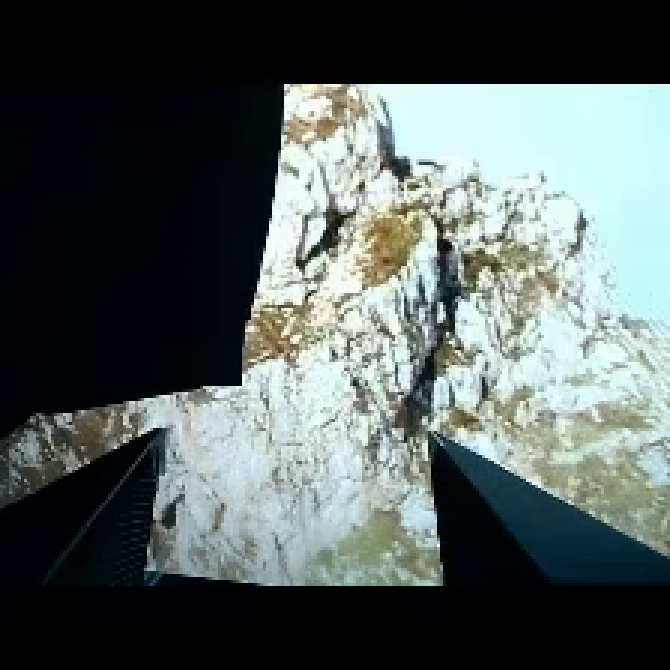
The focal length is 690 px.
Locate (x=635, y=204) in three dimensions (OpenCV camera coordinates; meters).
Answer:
(0.134, -0.065, 0.269)

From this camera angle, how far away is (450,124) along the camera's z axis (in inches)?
10.81

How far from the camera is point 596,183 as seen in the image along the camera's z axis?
0.884 feet

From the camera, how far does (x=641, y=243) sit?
0.269m

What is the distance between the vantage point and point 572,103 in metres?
0.269

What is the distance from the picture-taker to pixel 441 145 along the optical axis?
0.275 metres

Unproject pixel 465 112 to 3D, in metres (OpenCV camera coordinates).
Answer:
(0.069, -0.103, 0.274)

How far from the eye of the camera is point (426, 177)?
0.276 m

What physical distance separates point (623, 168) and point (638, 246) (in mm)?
31

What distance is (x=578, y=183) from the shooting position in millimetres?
270

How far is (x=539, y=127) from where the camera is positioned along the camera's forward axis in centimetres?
27.1

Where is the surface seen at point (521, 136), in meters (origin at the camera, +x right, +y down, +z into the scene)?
(0.091, -0.093, 0.272)

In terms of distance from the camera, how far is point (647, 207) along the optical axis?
26.8cm
